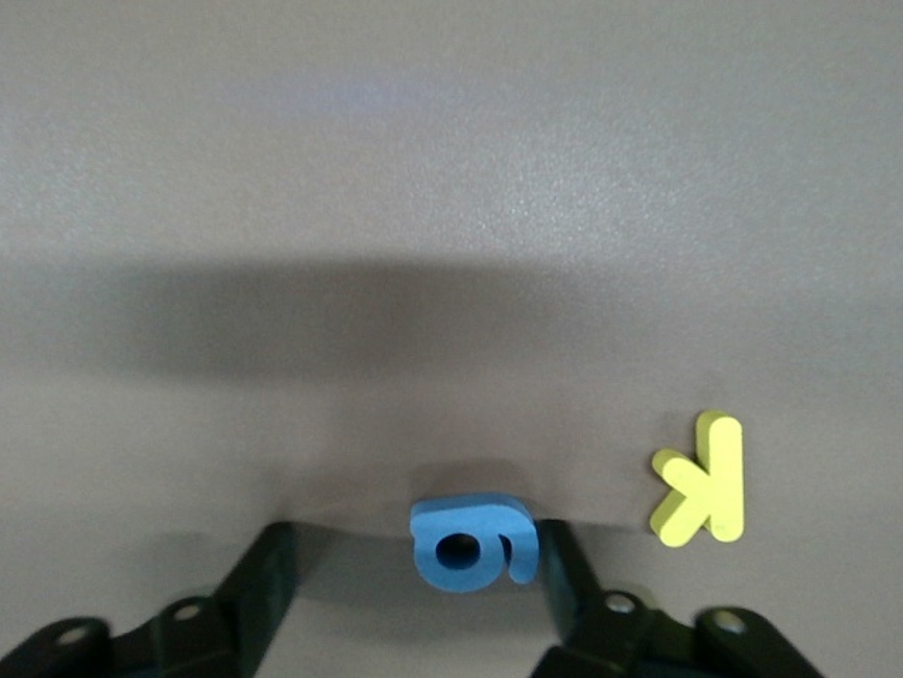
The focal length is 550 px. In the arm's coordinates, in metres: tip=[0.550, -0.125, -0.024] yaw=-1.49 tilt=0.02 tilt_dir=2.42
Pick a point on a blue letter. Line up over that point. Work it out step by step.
Blue letter: pixel (473, 540)
Where the gripper would land: (418, 540)
Error right in the picture ≈ 0.016 m
Error up in the picture ≈ 0.010 m
Picture right, in the arm's axes = (cos(yaw), sin(yaw)) = (cos(-1.49), sin(-1.49)) = (0.081, -0.997)
Picture up, in the arm's axes = (-sin(yaw), cos(yaw)) = (0.997, 0.081)
Move = error right · picture right + error up · picture up = 0.016 · (0.081, -0.997) + 0.010 · (0.997, 0.081) = (0.011, -0.015) m
Goal = tip + move = (0.550, -0.125) + (0.011, -0.015) = (0.561, -0.140) m
Length of the move = √(0.011² + (-0.015)²) = 0.019 m
Already lined up (within 0.02 m)? 0.019 < 0.02, so yes
